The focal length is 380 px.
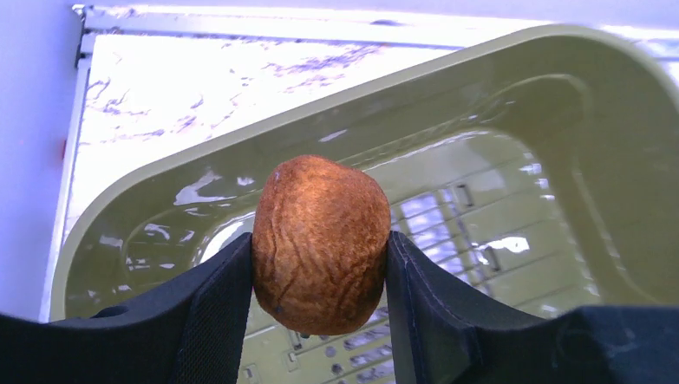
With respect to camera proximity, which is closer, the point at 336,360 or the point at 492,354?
the point at 492,354

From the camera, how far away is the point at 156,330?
0.211 ft

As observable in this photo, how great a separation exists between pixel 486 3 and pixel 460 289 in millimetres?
389

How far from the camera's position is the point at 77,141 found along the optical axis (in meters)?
0.394

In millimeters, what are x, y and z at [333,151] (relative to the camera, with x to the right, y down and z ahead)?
(-5, -31, 287)

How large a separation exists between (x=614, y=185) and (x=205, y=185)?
0.299 m

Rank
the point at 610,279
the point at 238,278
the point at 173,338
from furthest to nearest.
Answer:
the point at 610,279
the point at 238,278
the point at 173,338

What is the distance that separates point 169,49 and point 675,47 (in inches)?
21.57

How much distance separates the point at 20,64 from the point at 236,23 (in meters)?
0.212

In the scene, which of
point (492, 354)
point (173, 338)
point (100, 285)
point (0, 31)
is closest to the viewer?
point (492, 354)

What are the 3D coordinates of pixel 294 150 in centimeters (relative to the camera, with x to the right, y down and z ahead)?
(-3.1, -2.8, 25.8)

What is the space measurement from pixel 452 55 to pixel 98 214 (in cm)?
22.2

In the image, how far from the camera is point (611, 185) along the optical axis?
28.2cm

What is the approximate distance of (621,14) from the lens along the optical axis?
0.392 meters

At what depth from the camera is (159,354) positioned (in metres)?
0.065

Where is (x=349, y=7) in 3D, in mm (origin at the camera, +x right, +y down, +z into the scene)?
(11, -199, 403)

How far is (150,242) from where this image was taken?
0.260 meters

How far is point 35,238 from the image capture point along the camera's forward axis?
1.247 feet

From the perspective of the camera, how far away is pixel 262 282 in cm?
12.7

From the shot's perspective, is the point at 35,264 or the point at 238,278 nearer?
the point at 238,278

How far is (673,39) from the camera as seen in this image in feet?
1.336

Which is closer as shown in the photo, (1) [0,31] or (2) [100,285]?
(2) [100,285]

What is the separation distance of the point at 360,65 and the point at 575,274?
0.291 metres
